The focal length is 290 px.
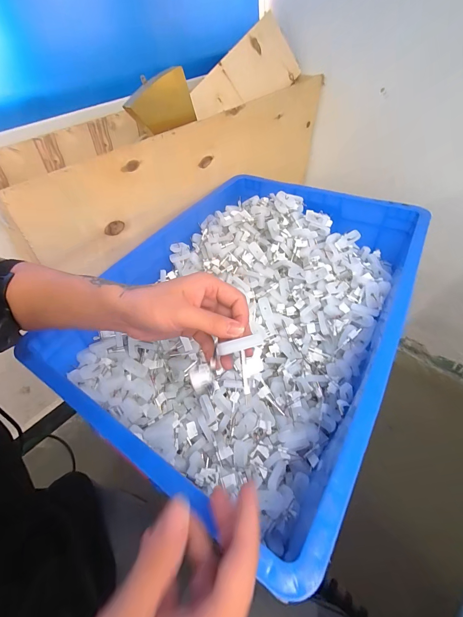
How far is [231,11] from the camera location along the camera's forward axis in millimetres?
862

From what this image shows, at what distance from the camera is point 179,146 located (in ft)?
1.700

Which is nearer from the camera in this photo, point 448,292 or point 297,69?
point 297,69

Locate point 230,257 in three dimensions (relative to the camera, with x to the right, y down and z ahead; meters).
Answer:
(-0.004, -0.105, 0.569)

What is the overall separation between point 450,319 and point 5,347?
115.0cm

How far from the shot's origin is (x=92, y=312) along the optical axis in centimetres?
29.3

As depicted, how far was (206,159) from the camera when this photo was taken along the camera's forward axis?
58.9cm

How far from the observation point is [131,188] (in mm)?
492

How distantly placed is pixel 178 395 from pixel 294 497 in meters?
0.219

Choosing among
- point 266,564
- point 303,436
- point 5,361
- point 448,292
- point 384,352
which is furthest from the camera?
point 448,292

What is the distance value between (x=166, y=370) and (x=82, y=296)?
265 mm

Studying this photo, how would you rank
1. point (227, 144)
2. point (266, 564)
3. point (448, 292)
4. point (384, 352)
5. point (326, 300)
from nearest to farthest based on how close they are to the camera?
1. point (266, 564)
2. point (384, 352)
3. point (326, 300)
4. point (227, 144)
5. point (448, 292)

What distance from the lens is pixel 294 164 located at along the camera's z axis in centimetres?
89.2

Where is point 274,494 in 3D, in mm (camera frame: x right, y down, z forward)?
(53, 239, 411)

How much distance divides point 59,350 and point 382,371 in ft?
1.421

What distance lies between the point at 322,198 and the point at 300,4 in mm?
726

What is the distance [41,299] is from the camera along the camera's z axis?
0.992 ft

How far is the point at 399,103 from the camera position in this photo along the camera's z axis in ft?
2.780

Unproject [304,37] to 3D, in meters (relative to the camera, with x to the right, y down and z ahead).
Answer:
(0.235, -0.883, 0.882)

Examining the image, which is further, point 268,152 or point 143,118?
point 268,152

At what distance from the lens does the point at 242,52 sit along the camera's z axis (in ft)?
2.235

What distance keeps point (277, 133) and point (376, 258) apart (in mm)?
436

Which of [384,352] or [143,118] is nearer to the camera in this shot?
[384,352]
